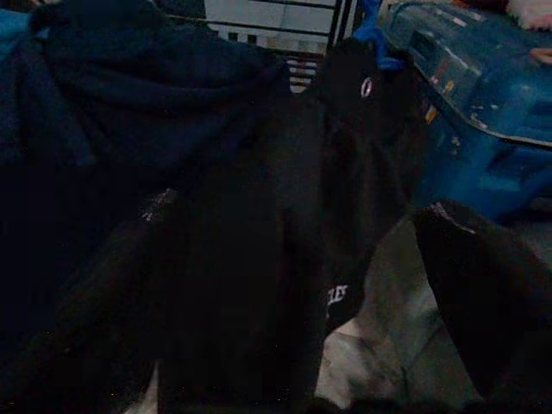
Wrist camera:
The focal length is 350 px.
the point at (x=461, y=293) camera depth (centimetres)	8
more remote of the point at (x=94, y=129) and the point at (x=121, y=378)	point at (x=94, y=129)
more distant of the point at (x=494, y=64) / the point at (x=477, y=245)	point at (x=494, y=64)
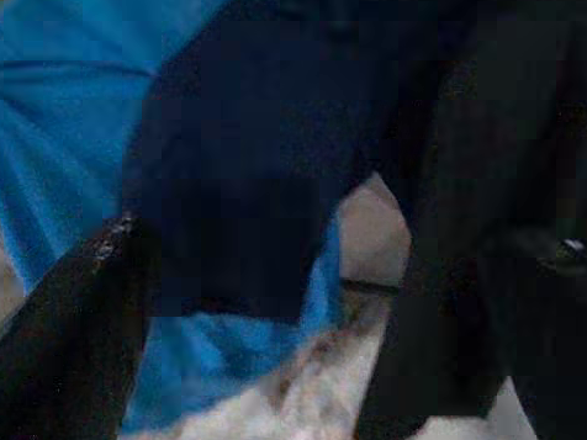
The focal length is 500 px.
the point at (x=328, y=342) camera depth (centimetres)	93
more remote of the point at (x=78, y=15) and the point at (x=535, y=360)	point at (x=78, y=15)
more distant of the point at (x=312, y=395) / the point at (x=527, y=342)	point at (x=312, y=395)
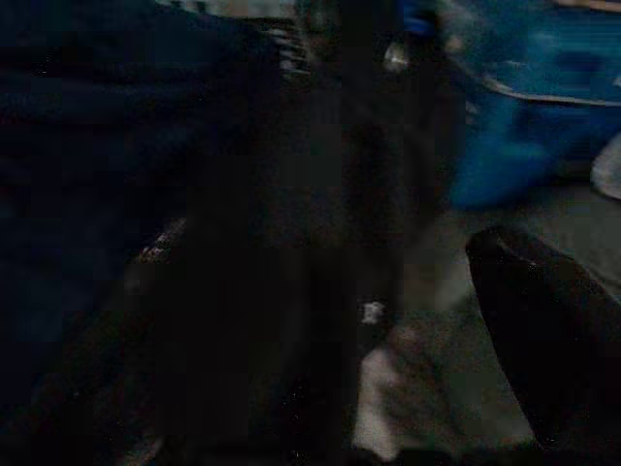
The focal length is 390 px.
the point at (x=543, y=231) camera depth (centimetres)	47
